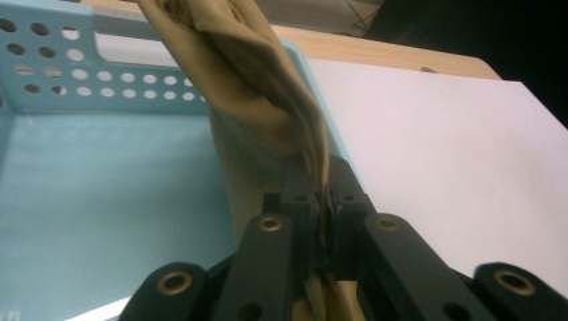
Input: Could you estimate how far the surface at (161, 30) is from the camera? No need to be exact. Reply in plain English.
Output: Roughly 10 cm from the viewpoint.
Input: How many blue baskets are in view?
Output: There is one blue basket in view.
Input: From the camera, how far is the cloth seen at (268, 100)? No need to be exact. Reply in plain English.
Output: It's roughly 11 cm from the lens.
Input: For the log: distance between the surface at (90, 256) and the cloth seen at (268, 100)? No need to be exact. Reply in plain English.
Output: roughly 15 cm
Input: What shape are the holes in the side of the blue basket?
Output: The holes are round.
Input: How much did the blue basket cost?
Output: The photo doesn't show what the basket cost, so I can't tell.
